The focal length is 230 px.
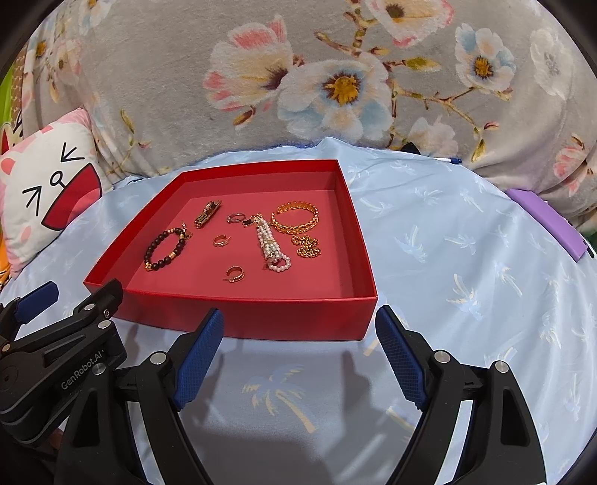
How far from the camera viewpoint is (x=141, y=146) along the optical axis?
414mm

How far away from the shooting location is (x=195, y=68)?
302 millimetres

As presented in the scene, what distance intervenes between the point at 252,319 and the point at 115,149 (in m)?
0.605

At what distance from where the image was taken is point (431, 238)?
24.2 cm

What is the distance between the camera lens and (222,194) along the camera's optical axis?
34.0cm

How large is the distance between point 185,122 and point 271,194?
0.285 m

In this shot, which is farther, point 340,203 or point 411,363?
point 340,203

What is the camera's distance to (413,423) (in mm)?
100

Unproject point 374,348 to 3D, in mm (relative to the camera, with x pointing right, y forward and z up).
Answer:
(52, 148, -69)

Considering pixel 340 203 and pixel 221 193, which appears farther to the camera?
pixel 221 193

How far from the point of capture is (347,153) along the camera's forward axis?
376 millimetres

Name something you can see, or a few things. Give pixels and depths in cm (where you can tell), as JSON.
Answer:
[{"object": "cat-face pillow", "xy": [45, 187]}, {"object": "shallow red box", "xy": [299, 317], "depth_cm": 13.5}, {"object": "dark bead bracelet", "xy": [165, 249]}, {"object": "gold chain bangle", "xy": [295, 218]}, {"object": "pen", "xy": [450, 160]}, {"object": "pearl strand", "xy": [271, 244]}]

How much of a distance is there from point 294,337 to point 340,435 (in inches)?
2.96

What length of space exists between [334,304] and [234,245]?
6.14 inches

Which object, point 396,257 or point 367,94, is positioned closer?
point 396,257

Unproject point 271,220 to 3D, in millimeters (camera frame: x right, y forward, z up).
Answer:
(-34, 274, 36)

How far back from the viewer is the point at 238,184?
0.331 m

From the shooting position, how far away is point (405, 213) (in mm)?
272
